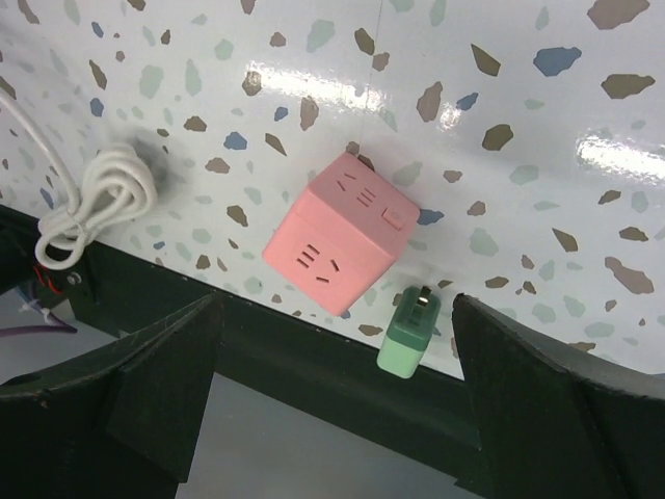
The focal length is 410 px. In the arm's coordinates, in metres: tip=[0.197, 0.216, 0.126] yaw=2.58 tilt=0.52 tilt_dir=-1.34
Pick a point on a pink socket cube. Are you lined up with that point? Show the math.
Pink socket cube: pixel (347, 228)
Where the gripper would land: (402, 210)
Error right in the image ≈ -0.019 m
Error up in the image ≈ 0.001 m
Image right, in the arm's axes = (cos(yaw), sin(yaw)) = (cos(2.58), sin(2.58)) = (-0.846, 0.533)
Image up, in the arm's axes = (-sin(yaw), cos(yaw)) = (-0.533, -0.846)
Move = error right × image right + error up × image up = -0.019 × (-0.846, 0.533) + 0.001 × (-0.533, -0.846) = (0.016, -0.011) m
New position = tip + move = (0.197, 0.216) + (0.016, -0.011) = (0.213, 0.205) m
Distance to move = √(0.016² + (-0.011)²) = 0.019 m
Lined up (within 0.02 m)? 0.019 < 0.02, so yes
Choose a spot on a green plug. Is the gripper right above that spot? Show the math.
Green plug: pixel (409, 332)
Where the gripper would land: (402, 210)
Error right in the image ≈ 0.012 m
Error up in the image ≈ -0.074 m
Image right, in the arm's axes = (cos(yaw), sin(yaw)) = (cos(2.58), sin(2.58)) = (-0.846, 0.533)
Image up, in the arm's axes = (-sin(yaw), cos(yaw)) = (-0.533, -0.846)
Move = error right × image right + error up × image up = 0.012 × (-0.846, 0.533) + (-0.074) × (-0.533, -0.846) = (0.029, 0.069) m
New position = tip + move = (0.197, 0.216) + (0.029, 0.069) = (0.226, 0.285) m
Distance to move = √(0.029² + 0.069²) = 0.075 m
Lined up (within 0.02 m)? 0.075 ≥ 0.02, so no
